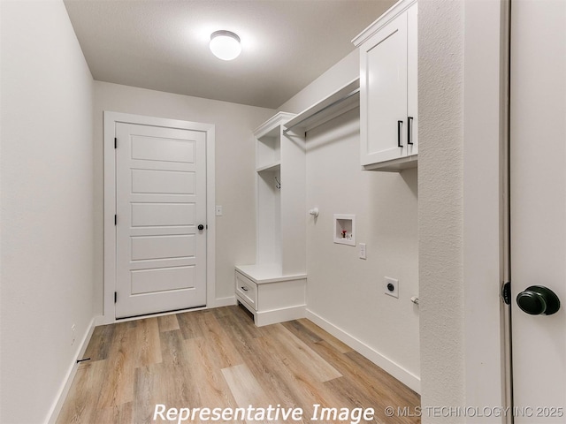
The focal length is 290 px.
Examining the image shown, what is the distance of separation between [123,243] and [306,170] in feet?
6.70

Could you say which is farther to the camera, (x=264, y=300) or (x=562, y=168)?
(x=264, y=300)

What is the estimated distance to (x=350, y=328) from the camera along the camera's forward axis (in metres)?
2.40

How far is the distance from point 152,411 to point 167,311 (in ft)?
5.31

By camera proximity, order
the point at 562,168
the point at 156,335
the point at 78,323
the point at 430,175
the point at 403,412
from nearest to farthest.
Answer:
1. the point at 562,168
2. the point at 430,175
3. the point at 403,412
4. the point at 78,323
5. the point at 156,335

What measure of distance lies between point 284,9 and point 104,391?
2.70 meters

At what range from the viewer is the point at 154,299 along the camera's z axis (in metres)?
3.11

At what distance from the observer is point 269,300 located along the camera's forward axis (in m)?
2.86

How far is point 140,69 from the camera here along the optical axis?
104 inches

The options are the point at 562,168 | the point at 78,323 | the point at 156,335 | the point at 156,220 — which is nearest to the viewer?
the point at 562,168

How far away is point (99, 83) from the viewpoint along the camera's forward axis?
114 inches

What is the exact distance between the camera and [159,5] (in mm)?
1834

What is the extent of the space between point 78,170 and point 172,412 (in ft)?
6.06

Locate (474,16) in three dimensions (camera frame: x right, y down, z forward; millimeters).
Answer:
(474, -485, 712)

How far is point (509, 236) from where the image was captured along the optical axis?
68 centimetres

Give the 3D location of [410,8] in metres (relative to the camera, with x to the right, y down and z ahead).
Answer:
(0.66, -1.05, 1.48)

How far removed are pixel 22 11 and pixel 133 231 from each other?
2154 mm

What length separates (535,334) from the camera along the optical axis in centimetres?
64

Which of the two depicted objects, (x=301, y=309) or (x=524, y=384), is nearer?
(x=524, y=384)

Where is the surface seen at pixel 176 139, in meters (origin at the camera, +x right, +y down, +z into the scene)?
(-1.18, -0.81, 3.20)

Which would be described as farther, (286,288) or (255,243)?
(255,243)

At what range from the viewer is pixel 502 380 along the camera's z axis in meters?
0.67

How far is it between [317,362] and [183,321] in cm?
150
